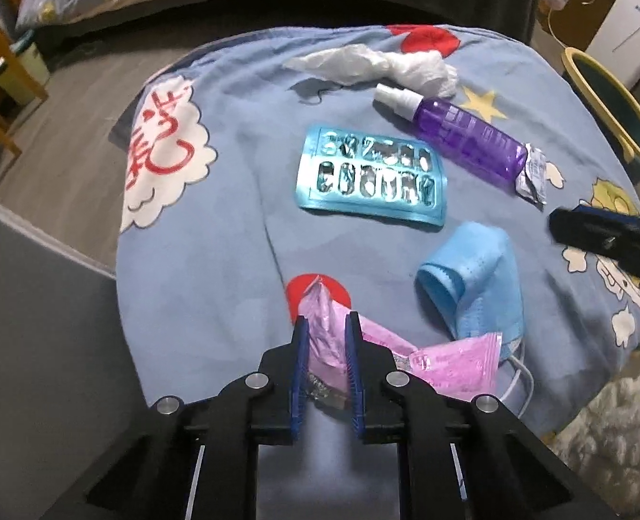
- Work out how far the pink wrapper located at (323,332) is from the camera's viewpoint.
A. 123 mm
B. 211 mm
- A
- Can you estimate how far the blue cartoon sheet located at (233,233) is from the spot at (366,298)?
A. 86 mm
B. 42 mm
- A
- how far the spot at (168,213) from the pink wrapper located at (323,332)
A. 66 mm
B. 127 mm
- B
- How much is the distance from the spot at (492,165) to the spot at (285,18)?
A. 1494 mm
B. 776 mm
C. 2878 mm
D. 5542 mm
- B
- If you measured straight from the spot at (172,139) to the spot at (248,343) with a ruler, what would you get?
A. 73 mm
B. 152 mm
- B
- The spot at (168,213) — depth?
A. 284 mm
B. 468 mm
C. 104 mm
D. 172 mm
- D
- Depth reading at the spot at (366,298)?
A. 162 mm
B. 312 mm
- A
